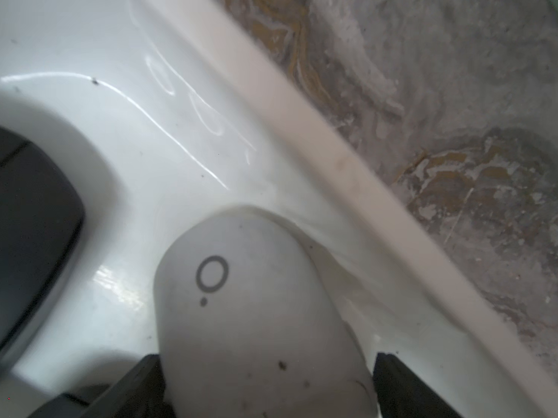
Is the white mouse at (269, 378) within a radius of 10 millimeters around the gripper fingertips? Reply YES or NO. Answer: NO.
